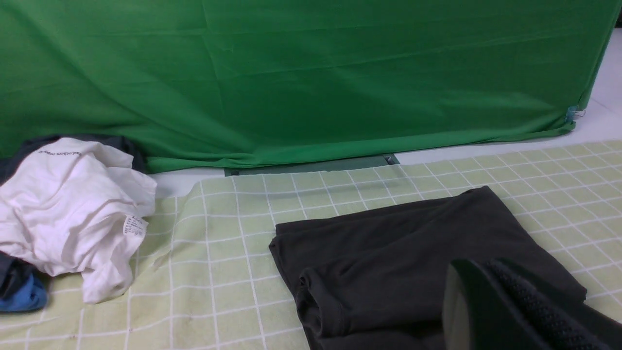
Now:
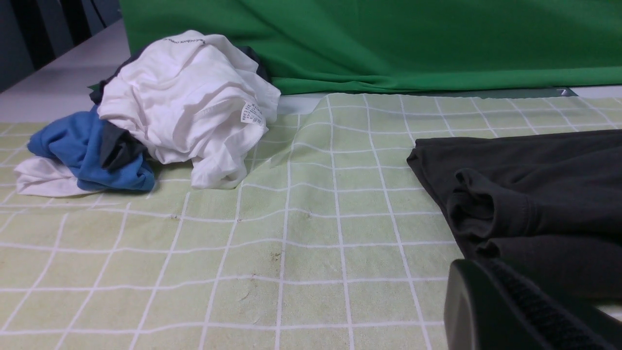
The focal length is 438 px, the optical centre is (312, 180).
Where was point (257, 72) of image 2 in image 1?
[133, 163]
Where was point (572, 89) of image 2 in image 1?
[396, 155]
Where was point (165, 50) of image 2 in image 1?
[43, 165]
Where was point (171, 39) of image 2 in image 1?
[46, 150]
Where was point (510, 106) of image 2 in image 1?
[349, 179]
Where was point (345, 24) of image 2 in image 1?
[211, 113]
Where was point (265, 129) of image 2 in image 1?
[146, 234]
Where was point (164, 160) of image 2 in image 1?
[53, 273]
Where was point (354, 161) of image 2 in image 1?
[226, 251]
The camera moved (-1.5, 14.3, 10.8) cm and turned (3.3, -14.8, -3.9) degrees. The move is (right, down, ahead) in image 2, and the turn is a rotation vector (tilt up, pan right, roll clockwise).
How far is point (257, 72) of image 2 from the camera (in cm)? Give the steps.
Same point in image 1: (133, 163)
Lens distortion: small
Corrected for the turn = (133, 163) rotated by (-3.3, 14.8, 3.9) degrees = (256, 181)
Parallax in y = 181 - 72 = 109 px
Pixels from centre = 181 - 180 = 1 px
Depth = (focal length * move down - pixels from centre * move ahead) / parallax = (438 * 14.3 - 1 * 10.8) / 109 = (6263.4 - 10.8) / 109 = 6252.6 / 109 = 57.4 cm
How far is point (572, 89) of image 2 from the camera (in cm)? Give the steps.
Same point in image 1: (396, 155)
Lens distortion: small
Corrected for the turn = (396, 155) rotated by (-3.3, 14.8, 3.9) degrees = (523, 190)
Parallax in y = 190 - 89 = 101 px
Pixels from centre = 190 - 180 = 10 px
Depth = (focal length * move down - pixels from centre * move ahead) / parallax = (438 * 14.3 - 10 * 10.8) / 101 = (6263.4 - 108) / 101 = 6155.4 / 101 = 60.9 cm
